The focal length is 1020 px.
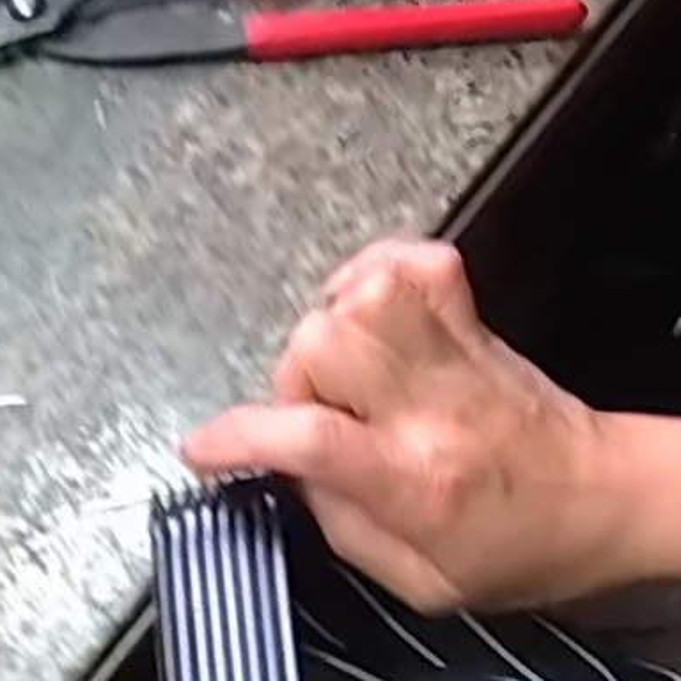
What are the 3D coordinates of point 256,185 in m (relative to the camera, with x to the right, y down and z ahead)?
(-0.027, -0.049, 0.323)

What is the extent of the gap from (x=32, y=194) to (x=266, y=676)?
167mm

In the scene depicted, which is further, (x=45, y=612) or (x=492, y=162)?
(x=492, y=162)

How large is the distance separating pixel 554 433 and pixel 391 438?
2.11 inches

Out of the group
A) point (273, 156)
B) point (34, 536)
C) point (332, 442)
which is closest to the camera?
point (332, 442)

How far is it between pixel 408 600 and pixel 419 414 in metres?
0.063

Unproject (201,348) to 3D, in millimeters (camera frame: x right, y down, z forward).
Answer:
(-42, 2, 306)

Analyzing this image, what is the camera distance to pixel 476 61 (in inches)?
13.17

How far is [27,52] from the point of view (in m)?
0.334

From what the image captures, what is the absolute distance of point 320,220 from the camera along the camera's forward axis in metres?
0.319

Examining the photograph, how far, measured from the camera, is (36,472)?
294 millimetres

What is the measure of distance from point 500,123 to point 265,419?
0.130m

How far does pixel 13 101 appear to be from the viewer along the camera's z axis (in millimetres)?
332

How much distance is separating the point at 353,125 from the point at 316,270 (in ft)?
0.167

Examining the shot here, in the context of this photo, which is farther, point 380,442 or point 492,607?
point 492,607

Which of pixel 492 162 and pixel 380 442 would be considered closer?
pixel 380 442

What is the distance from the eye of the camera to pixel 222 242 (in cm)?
31.6

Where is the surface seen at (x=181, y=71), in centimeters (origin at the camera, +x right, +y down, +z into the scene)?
(-5.2, -8.7, 33.4)

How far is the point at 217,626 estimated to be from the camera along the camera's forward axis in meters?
0.266

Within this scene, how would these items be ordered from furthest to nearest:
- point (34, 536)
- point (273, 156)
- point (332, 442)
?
point (273, 156) > point (34, 536) > point (332, 442)

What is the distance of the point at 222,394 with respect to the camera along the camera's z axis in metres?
0.300

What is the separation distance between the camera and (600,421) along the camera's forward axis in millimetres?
310

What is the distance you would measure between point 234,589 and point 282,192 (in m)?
0.124
